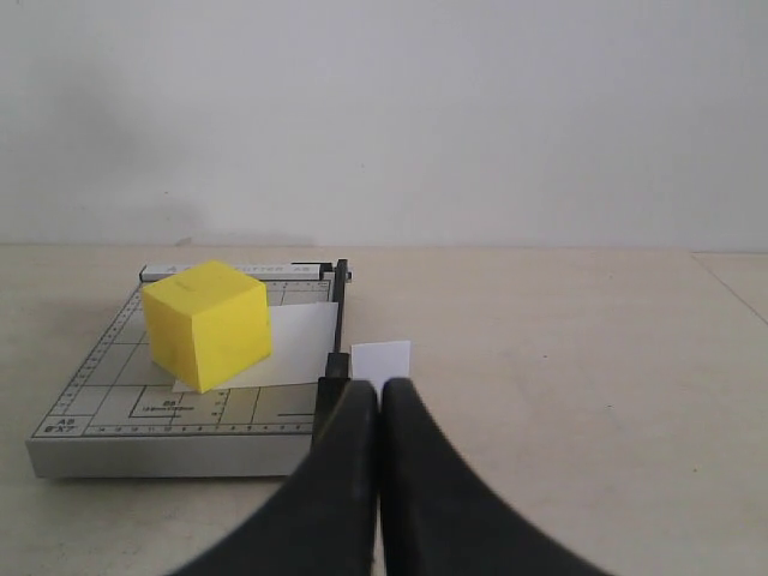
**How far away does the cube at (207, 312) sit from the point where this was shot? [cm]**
Roughly 38.5 cm

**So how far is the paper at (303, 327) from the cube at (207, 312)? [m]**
Roughly 0.106 m

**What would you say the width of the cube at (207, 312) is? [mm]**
Roughly 91 mm

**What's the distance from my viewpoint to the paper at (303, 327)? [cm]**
Roughly 47.6 cm

